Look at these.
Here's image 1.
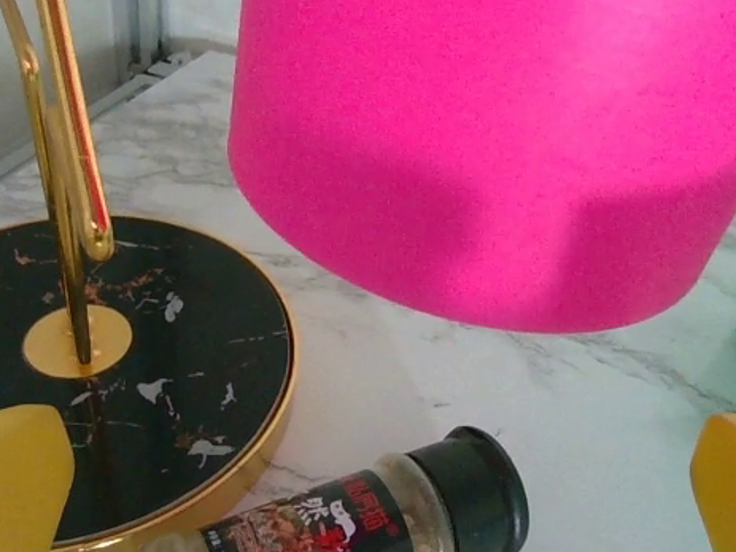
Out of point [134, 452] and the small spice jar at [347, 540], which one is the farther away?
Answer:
Ranking point [134, 452] and the small spice jar at [347, 540] by depth, the farther comes out as point [134, 452].
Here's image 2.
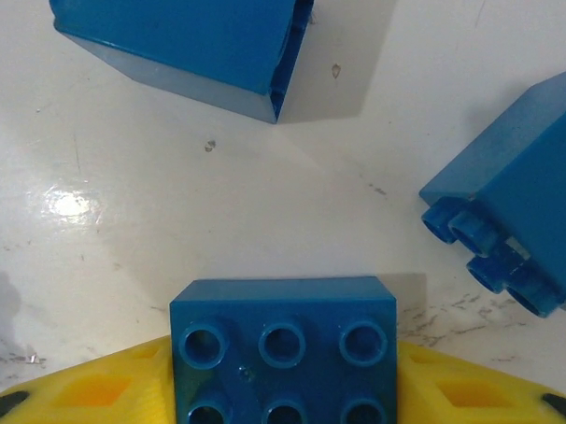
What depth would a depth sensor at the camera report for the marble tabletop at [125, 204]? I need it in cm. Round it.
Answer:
From the viewpoint of this photo, the marble tabletop at [125, 204] is 10 cm away.
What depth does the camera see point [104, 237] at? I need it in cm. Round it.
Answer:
Measured from the camera, point [104, 237] is 10 cm away.
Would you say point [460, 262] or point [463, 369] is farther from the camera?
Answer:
Comparing how far point [460, 262] and point [463, 369] are from the camera, the farther is point [460, 262].
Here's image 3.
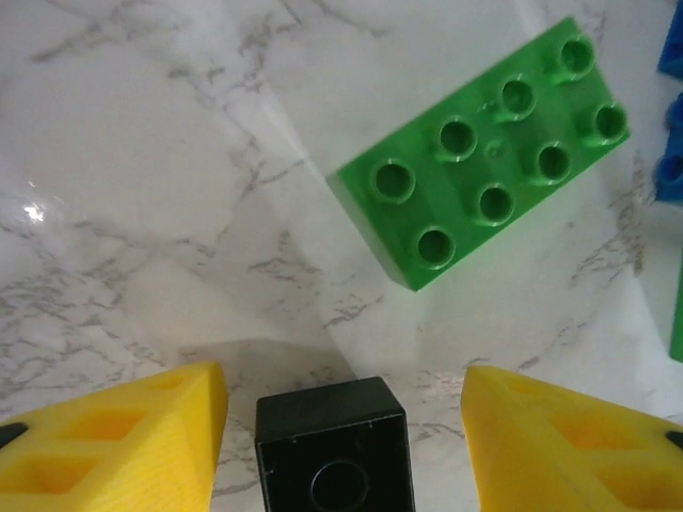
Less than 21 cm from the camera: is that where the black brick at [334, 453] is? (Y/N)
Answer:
Y.
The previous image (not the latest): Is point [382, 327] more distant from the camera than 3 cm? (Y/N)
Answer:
Y.
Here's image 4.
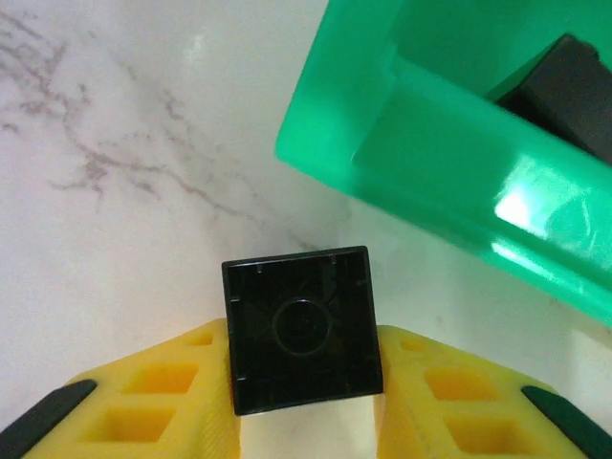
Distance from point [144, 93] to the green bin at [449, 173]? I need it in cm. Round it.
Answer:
Measured in 3D, the distance from the green bin at [449, 173] to point [144, 93] is 8 cm.
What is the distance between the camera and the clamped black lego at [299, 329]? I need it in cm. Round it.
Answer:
Looking through the camera, the clamped black lego at [299, 329] is about 8 cm away.
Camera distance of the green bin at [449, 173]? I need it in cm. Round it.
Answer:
Looking through the camera, the green bin at [449, 173] is about 7 cm away.
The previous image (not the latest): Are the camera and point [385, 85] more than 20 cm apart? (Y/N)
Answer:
N.
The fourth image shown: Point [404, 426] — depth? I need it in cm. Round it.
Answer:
The depth at point [404, 426] is 6 cm.
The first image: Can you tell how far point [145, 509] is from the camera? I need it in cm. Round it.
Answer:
By my estimate, point [145, 509] is 18 cm from the camera.
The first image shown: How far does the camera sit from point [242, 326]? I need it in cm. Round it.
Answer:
Relative to the camera, point [242, 326] sits at a depth of 24 cm.
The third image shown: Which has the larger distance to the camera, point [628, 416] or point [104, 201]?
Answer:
Of point [628, 416] and point [104, 201], the one farther from the camera is point [104, 201].
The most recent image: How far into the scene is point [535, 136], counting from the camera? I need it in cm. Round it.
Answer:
The distance between the lens and point [535, 136] is 6 cm.
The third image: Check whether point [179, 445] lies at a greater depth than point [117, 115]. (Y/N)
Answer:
N.
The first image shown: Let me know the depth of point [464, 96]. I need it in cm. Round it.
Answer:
Point [464, 96] is at a depth of 7 cm.
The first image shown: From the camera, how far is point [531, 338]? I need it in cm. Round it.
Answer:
The range from the camera to point [531, 338] is 29 cm.
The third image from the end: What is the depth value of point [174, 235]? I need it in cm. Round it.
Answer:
Point [174, 235] has a depth from the camera of 10 cm.
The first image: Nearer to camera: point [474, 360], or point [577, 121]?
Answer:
Of point [474, 360] and point [577, 121], the shallower in depth is point [577, 121].
